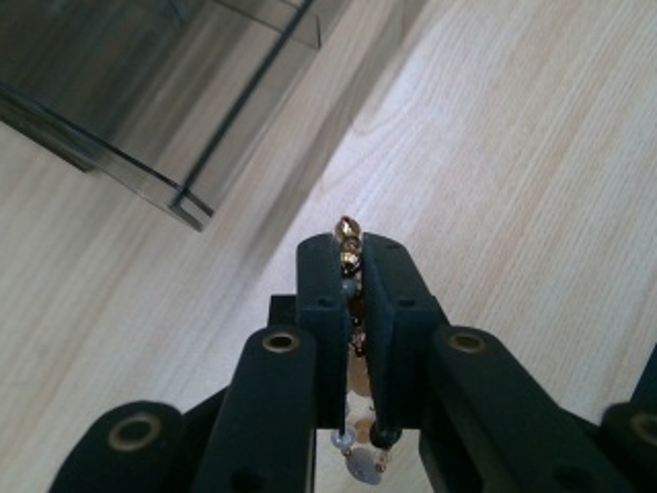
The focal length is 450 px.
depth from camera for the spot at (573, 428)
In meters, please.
0.054 m.

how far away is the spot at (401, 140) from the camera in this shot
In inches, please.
7.2 in.

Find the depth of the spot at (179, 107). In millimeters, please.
198 mm.

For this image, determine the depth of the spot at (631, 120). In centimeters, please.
17.4 cm.

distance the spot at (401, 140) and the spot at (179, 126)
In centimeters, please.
9.7 cm.

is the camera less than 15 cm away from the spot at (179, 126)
No.

